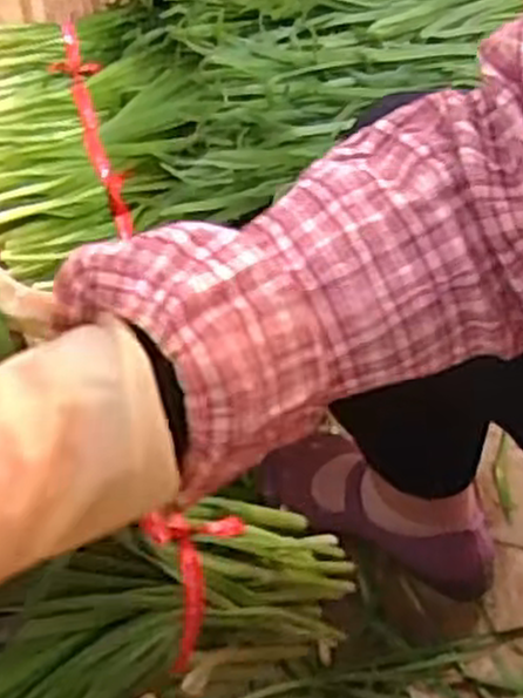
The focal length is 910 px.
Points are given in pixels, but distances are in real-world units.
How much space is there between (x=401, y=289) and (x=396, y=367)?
0.035 meters

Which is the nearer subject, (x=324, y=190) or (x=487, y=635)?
(x=324, y=190)

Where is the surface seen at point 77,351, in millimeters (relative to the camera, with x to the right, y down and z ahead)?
(-62, -1, 324)

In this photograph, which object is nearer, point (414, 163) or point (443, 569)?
point (414, 163)

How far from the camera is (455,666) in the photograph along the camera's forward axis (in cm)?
81.2

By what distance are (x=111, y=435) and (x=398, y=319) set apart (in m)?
0.109

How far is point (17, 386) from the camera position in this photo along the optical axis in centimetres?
31.5

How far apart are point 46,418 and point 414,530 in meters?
0.520

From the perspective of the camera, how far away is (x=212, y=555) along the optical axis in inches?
17.74

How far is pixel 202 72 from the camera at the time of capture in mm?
700

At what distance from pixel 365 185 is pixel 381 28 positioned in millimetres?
469

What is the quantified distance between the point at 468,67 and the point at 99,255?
489 mm

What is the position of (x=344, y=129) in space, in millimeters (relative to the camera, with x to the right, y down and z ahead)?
(62, -165, 671)

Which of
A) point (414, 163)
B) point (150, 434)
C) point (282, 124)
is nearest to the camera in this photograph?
point (150, 434)

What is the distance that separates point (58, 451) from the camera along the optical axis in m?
0.300

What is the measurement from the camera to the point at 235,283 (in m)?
0.320

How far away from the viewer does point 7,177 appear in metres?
0.770

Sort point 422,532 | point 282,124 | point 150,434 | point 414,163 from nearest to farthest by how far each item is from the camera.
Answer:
point 150,434 < point 414,163 < point 282,124 < point 422,532

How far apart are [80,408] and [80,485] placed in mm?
23

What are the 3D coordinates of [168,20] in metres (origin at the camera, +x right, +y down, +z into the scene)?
(-0.087, -0.303, 0.817)

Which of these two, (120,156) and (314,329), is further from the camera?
(120,156)

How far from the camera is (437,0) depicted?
2.557 ft

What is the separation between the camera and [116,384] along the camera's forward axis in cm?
30.9
